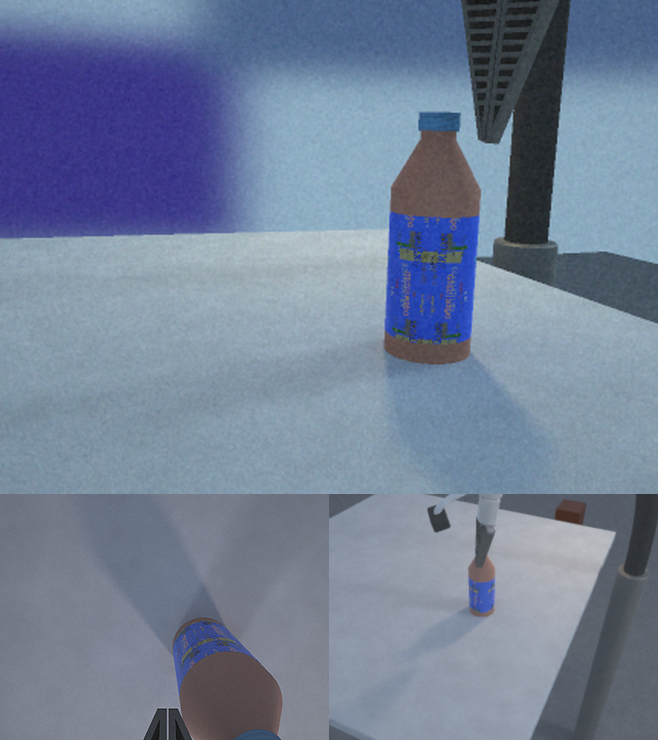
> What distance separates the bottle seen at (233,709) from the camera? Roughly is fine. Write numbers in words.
Thirteen centimetres
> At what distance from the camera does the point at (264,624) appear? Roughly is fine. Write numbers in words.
Twenty-eight centimetres
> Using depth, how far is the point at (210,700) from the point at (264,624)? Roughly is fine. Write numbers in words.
Seventeen centimetres
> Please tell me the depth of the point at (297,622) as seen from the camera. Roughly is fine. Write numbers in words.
Twenty-eight centimetres
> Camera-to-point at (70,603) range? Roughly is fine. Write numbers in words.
Twenty-seven centimetres
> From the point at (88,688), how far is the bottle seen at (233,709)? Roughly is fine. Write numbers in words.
Twenty centimetres
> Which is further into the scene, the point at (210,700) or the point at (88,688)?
The point at (88,688)
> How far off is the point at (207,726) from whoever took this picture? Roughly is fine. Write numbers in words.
Fourteen centimetres
